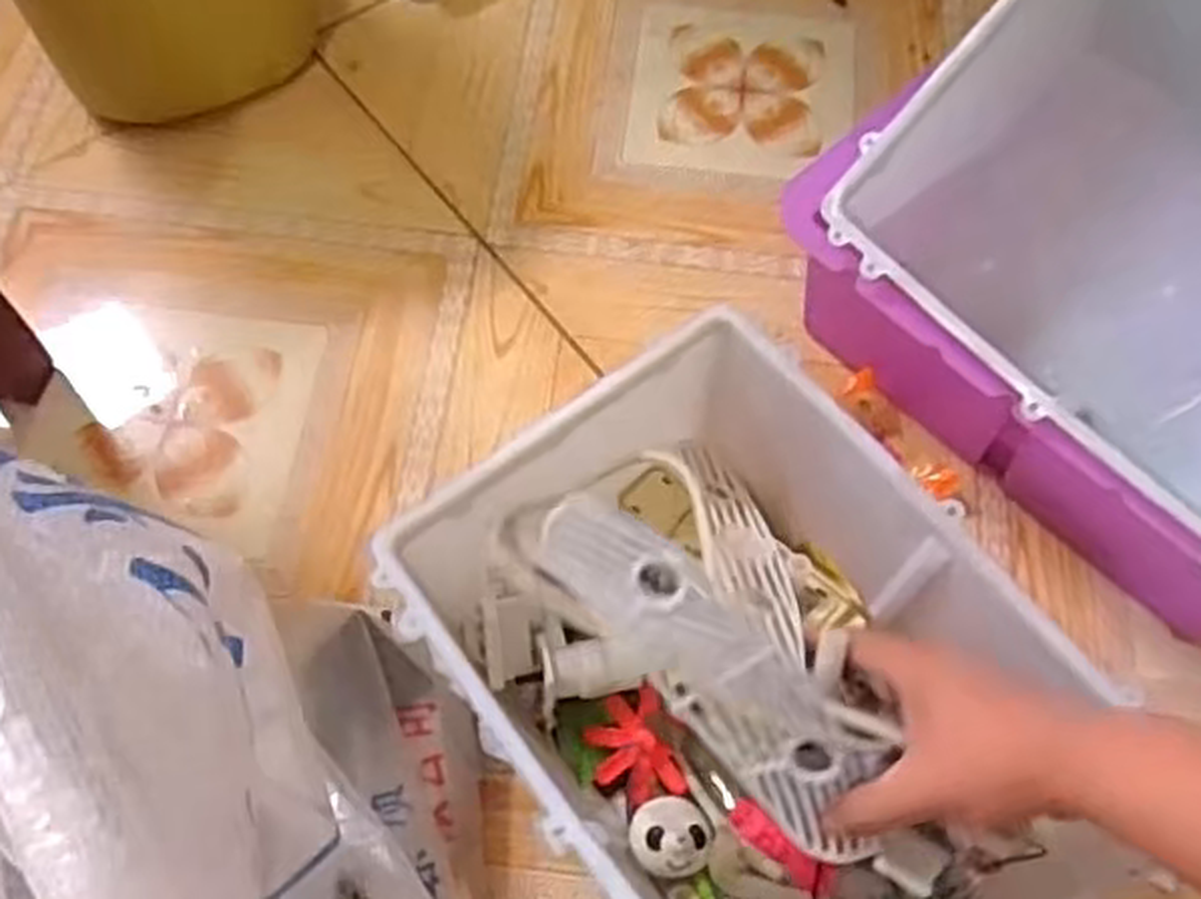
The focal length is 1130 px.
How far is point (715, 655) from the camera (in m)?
0.516
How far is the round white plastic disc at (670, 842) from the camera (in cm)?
62.2
